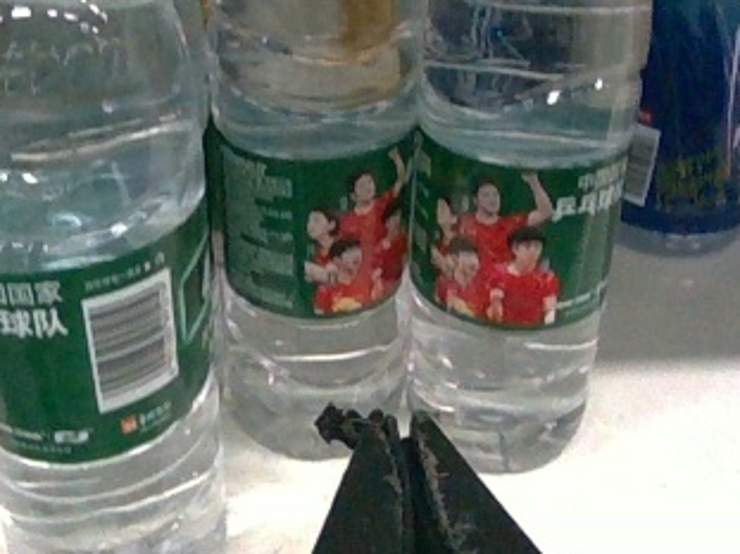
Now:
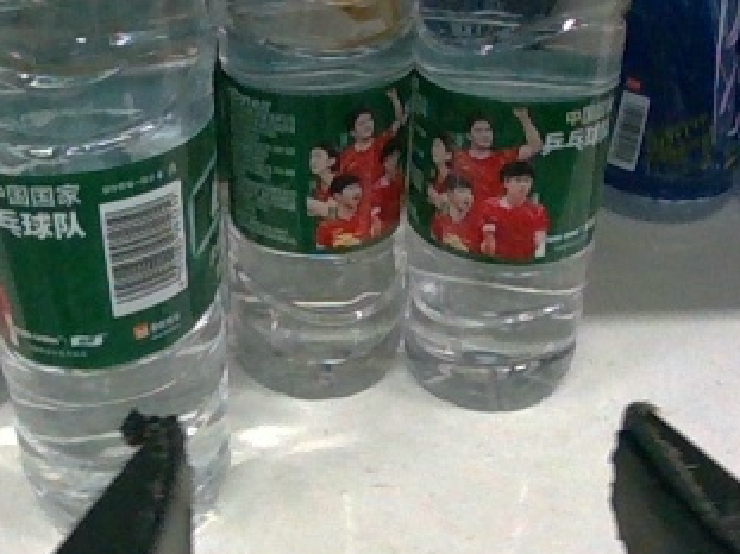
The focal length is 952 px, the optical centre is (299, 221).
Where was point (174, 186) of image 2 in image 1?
[162, 275]
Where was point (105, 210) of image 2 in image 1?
[88, 306]
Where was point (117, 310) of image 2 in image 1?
[103, 405]
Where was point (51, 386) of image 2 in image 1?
[35, 478]
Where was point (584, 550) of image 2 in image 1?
out of view
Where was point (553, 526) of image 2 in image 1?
out of view
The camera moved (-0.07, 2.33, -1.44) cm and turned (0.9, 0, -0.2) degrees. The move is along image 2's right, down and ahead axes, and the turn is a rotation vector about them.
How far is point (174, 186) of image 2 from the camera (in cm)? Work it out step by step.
In image 1: (162, 275)
Lens distortion: small
Without the rotation = (162, 275) rotated by (-0.9, 0, 0.2) degrees = (162, 290)
Shift in y = 290 − 186 = 104 px
Pixels from centre = 290 − 221 = 69 px
Depth = (focal length × move down − pixels from centre × move ahead) ÷ shift = (952 × 2.33 − 69 × (-1.44)) ÷ 104 = (2218.16 − (-99.36)) ÷ 104 = 2317.52 ÷ 104 = 22.3 cm
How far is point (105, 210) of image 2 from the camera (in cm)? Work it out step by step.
In image 1: (88, 306)
Lens distortion: small
Without the rotation = (88, 306) rotated by (-0.9, 0, 0.2) degrees = (87, 320)
Shift in y = 320 − 210 = 110 px
Pixels from centre = 320 − 221 = 99 px
Depth = (focal length × move down − pixels from centre × move ahead) ÷ shift = (952 × 2.33 − 99 × (-1.44)) ÷ 110 = (2218.16 − (-142.56)) ÷ 110 = 2360.72 ÷ 110 = 21.5 cm
